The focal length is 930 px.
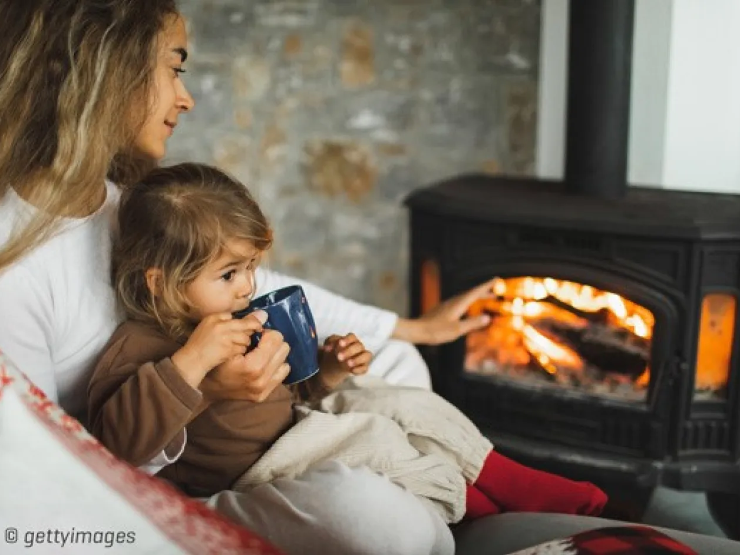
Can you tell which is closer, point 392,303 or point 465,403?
point 465,403

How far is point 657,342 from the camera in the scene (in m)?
1.99

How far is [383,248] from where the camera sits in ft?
9.43

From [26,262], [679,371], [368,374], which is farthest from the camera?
[679,371]

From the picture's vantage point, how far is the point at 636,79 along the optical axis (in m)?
2.19

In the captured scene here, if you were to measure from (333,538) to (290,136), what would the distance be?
1.92 metres

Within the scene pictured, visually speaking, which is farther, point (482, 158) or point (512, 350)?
point (482, 158)

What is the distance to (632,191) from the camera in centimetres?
221

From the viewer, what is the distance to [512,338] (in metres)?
2.22

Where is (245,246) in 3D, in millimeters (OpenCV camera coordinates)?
(-169, -42, 1268)

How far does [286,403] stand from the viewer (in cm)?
136

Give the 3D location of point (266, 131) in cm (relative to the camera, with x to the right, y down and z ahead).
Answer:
(-31, -45, 283)

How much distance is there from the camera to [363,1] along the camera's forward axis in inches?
105

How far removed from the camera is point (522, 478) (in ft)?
4.63

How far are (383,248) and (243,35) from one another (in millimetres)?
765

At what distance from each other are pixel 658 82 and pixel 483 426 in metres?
0.91

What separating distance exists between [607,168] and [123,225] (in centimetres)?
121

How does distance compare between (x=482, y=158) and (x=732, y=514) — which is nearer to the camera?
(x=732, y=514)

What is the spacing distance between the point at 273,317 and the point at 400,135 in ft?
5.40

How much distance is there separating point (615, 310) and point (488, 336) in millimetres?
324

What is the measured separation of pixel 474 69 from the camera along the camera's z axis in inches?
104

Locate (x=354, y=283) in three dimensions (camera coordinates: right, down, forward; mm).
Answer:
(-47, 18, 2922)

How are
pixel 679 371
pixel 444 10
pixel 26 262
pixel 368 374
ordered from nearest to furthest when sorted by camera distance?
pixel 26 262
pixel 368 374
pixel 679 371
pixel 444 10
